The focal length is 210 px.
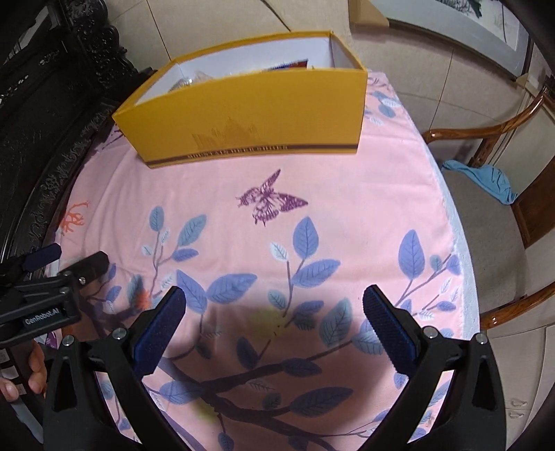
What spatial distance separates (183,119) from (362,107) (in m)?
0.208

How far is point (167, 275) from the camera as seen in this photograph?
8.44 inches

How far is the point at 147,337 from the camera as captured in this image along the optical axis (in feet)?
0.215

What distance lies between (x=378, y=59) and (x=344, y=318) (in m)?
0.606

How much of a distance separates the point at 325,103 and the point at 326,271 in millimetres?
171

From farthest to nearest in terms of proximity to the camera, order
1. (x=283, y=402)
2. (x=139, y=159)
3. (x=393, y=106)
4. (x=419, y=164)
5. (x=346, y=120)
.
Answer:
(x=139, y=159)
(x=393, y=106)
(x=419, y=164)
(x=346, y=120)
(x=283, y=402)

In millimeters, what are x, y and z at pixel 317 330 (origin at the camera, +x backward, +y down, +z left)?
(-170, 91, -37)

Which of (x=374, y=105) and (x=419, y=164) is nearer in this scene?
(x=419, y=164)

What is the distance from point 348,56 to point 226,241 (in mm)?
277

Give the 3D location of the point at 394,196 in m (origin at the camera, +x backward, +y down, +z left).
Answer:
(-0.220, -0.035, -0.138)

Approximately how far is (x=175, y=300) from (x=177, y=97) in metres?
0.216

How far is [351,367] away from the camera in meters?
0.148

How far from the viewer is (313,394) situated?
141 mm

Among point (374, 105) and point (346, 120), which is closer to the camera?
point (346, 120)

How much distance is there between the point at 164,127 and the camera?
230mm

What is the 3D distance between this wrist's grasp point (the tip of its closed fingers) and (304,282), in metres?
0.069

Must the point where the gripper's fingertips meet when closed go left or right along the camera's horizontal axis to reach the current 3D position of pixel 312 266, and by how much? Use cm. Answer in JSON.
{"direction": "right", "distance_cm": 3.4}

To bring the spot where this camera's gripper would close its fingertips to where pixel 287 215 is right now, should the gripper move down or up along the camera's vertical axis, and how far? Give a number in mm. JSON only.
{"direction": "up", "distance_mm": 49}

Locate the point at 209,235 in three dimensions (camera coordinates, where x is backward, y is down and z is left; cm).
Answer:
(-23.2, 0.9, 7.4)

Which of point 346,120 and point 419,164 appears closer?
point 346,120

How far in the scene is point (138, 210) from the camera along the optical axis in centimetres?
27.0

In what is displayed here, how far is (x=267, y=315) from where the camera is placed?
18.3 cm

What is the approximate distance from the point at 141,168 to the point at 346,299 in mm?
373

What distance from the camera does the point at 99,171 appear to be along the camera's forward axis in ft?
1.157

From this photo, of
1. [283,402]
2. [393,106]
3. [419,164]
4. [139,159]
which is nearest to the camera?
[283,402]

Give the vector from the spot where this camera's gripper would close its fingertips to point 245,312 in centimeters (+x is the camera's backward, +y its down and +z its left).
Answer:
(-5.7, 4.3, 2.9)

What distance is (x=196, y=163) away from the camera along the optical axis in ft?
0.960
